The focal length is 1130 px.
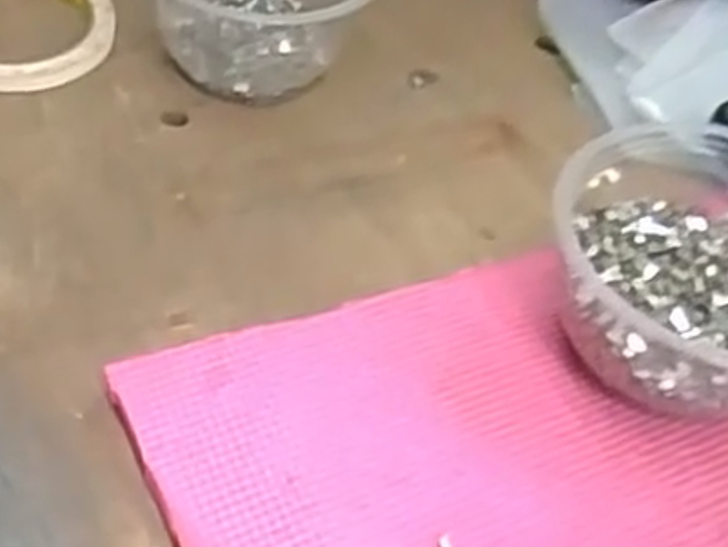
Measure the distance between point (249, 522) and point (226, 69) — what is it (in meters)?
0.24

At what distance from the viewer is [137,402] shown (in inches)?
15.61

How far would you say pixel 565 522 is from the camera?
1.314ft

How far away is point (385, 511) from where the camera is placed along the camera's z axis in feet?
1.28

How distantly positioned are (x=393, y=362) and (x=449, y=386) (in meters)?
0.02

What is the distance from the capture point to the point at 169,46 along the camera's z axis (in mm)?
536

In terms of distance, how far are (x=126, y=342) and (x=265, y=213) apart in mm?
92

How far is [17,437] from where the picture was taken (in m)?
0.39

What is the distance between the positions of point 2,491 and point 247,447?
8.6cm

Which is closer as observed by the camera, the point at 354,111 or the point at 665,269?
the point at 665,269

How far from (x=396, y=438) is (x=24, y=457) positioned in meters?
0.13

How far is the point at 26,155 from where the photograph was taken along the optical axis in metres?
0.48

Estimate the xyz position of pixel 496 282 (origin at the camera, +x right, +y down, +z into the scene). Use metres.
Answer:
(0.052, 0.004, 0.470)

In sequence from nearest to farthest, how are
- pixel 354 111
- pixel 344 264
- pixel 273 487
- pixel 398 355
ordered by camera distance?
pixel 273 487 < pixel 398 355 < pixel 344 264 < pixel 354 111

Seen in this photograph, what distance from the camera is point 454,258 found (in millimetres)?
501

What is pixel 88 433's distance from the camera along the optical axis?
399 millimetres

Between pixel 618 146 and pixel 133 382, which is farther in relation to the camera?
pixel 618 146

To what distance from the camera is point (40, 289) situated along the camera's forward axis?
437mm

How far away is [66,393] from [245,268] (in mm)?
98

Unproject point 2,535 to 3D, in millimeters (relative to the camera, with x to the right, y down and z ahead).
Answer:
(-122, 89, 370)

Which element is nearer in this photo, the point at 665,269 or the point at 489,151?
the point at 665,269

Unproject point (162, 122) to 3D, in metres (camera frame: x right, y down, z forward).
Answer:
(-0.092, -0.069, 0.512)

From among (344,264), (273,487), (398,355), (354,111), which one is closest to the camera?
(273,487)
